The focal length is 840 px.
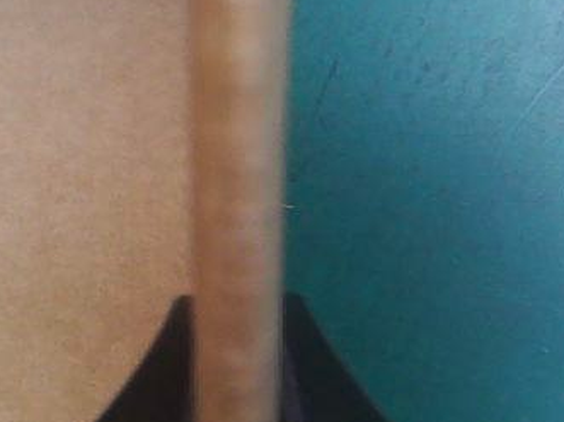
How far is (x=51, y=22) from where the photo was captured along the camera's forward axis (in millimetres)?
118

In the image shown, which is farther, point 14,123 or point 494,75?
point 494,75

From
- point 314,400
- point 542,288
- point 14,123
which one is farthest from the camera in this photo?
point 542,288

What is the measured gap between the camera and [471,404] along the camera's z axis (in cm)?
31.5

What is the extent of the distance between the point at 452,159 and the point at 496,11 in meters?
0.06

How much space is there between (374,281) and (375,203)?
3.0 cm

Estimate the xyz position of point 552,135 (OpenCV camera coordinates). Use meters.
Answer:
(0.098, -0.028, 0.312)

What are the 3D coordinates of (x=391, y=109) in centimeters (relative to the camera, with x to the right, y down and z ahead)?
(4.3, -4.0, 33.2)

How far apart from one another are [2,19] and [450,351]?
0.780 ft

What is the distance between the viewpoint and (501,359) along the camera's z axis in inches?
12.28

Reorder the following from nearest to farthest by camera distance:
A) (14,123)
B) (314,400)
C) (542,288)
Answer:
(314,400)
(14,123)
(542,288)

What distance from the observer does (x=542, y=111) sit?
31.4 cm

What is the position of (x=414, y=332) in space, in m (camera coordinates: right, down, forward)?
(0.049, 0.045, 0.323)

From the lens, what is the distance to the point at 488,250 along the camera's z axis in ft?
1.04

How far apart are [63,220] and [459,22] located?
0.23m

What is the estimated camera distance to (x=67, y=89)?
12.1cm

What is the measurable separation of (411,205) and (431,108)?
38 mm

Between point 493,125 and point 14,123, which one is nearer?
point 14,123

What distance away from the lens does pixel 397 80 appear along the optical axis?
1.090 feet

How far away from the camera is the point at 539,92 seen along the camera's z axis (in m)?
0.32

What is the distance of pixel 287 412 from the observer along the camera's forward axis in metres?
0.09

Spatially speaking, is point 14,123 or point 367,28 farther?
point 367,28

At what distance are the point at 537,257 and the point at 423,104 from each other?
0.07 metres
